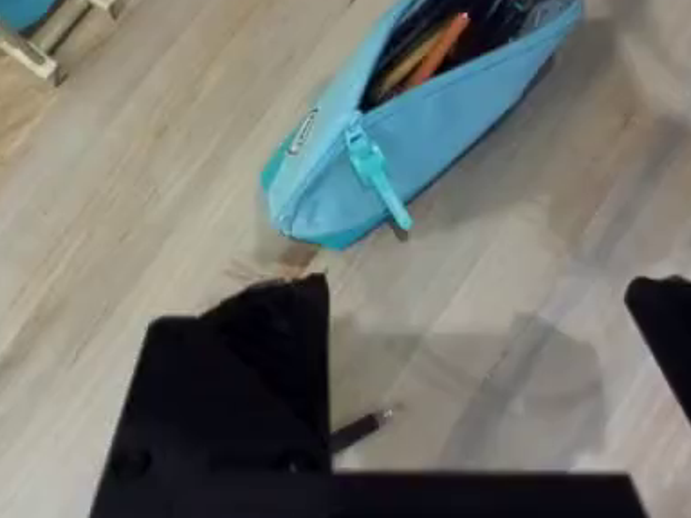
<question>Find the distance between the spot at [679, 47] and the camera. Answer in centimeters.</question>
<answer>Approximately 45.7cm</answer>
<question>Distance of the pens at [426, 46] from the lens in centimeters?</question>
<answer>Approximately 42.7cm</answer>
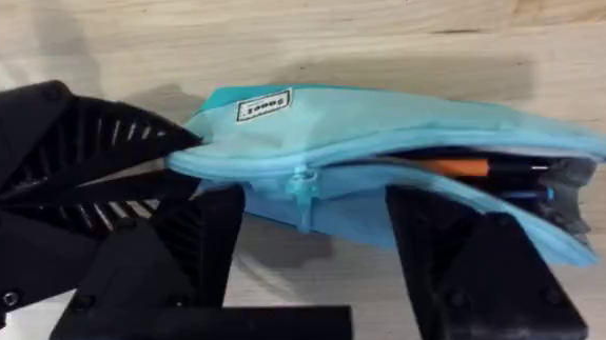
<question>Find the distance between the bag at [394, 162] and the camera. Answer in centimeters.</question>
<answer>Approximately 20.6cm</answer>
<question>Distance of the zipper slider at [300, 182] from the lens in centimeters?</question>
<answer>Approximately 19.7cm</answer>
